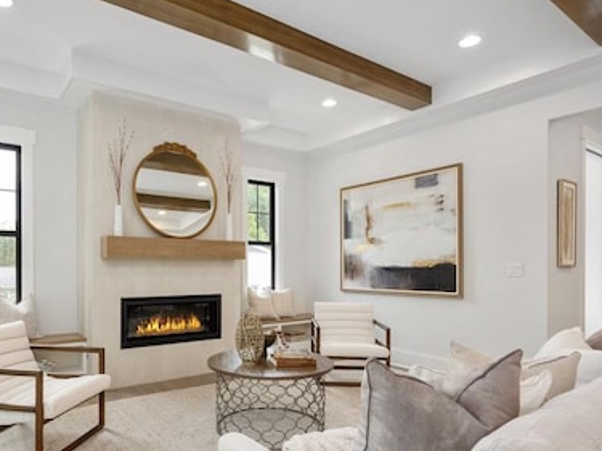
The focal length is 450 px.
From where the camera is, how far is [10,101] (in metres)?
3.93

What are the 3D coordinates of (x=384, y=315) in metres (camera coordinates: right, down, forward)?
(0.94, 1.07, 5.31)

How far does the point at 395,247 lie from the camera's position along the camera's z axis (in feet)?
17.1

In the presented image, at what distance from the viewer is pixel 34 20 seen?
10.3ft

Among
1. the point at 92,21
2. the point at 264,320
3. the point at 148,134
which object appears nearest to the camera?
the point at 92,21

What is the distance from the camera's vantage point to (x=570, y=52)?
148 inches

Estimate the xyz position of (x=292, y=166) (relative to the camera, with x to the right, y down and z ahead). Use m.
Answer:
(-0.15, -0.79, 6.34)

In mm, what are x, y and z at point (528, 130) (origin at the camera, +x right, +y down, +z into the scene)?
(1944, -795, 4295)

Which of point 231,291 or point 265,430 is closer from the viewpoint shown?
point 265,430

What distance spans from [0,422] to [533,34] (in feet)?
14.6

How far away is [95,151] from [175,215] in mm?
968

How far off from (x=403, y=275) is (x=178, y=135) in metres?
2.83

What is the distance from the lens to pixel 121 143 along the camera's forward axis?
4085 mm

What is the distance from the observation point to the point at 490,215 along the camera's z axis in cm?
448

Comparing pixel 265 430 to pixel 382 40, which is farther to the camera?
pixel 382 40

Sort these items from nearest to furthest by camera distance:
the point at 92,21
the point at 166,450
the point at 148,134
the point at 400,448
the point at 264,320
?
the point at 400,448 < the point at 166,450 < the point at 92,21 < the point at 148,134 < the point at 264,320

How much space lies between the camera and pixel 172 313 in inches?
172

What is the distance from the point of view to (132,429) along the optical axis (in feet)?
9.31

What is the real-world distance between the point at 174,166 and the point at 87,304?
159 centimetres

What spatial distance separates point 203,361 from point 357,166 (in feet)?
9.89

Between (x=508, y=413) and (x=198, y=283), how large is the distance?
3728 millimetres

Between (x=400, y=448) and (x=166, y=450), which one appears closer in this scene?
(x=400, y=448)

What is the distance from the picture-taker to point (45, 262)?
13.0 feet
